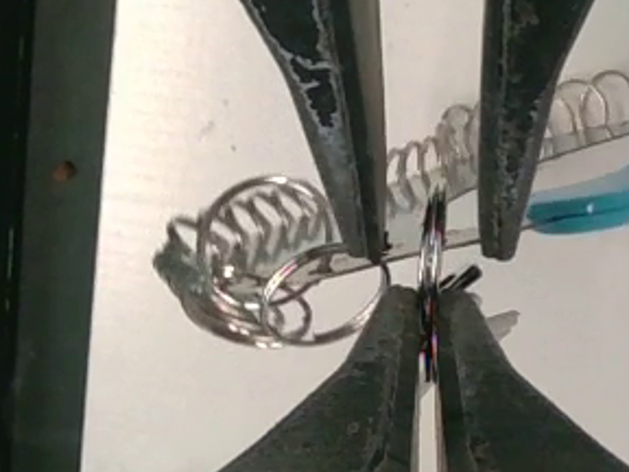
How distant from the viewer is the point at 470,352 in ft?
0.365

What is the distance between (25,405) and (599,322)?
0.724 feet

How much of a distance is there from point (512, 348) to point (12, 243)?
0.185 m

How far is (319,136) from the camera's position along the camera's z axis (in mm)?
122

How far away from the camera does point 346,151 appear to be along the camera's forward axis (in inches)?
4.84

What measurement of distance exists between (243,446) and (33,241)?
0.108 metres

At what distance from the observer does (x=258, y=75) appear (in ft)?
1.028

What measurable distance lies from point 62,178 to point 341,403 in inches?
10.72

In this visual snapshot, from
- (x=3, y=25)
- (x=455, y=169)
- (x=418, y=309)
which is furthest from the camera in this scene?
(x=3, y=25)

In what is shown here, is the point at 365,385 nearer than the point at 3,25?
Yes

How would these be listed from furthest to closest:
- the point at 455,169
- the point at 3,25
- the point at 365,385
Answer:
the point at 3,25 → the point at 455,169 → the point at 365,385

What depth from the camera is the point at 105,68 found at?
33.6 centimetres

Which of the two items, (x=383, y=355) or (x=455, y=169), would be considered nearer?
(x=383, y=355)

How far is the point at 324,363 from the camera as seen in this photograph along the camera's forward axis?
0.342 meters

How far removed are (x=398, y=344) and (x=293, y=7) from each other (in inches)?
1.64

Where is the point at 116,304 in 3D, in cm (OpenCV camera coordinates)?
(-6.9, 2.4, 34.7)

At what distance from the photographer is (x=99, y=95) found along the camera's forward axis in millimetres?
340

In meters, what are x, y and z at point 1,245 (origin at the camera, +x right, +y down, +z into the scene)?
(-0.111, 0.003, 0.355)

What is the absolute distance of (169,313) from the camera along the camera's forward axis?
34.5 cm

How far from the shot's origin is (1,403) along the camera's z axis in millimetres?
378

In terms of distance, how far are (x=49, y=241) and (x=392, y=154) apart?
0.136 m

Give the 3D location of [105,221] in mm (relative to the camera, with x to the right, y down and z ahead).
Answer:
(-71, -5, 339)

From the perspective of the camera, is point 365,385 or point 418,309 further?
point 418,309
